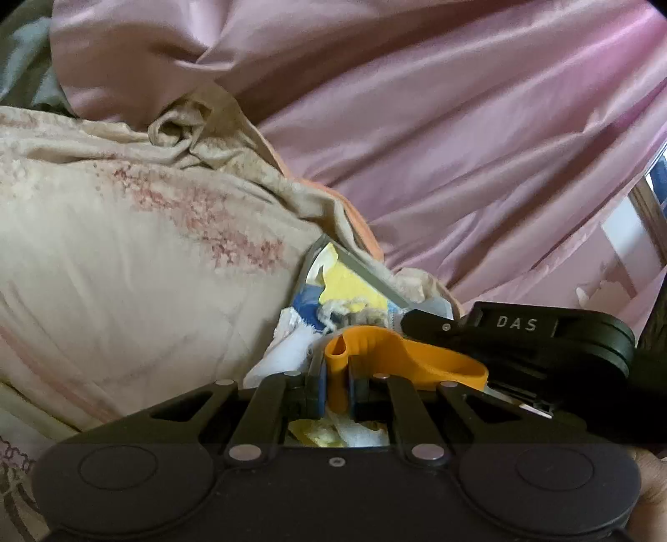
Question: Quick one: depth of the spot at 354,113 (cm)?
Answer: 33.9 cm.

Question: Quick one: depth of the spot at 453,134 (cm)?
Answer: 42.5 cm.

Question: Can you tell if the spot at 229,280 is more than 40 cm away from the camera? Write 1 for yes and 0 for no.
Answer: 0

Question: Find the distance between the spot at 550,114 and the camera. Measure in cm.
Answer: 38.9 cm.

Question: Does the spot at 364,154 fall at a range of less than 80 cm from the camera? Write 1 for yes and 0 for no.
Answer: 1

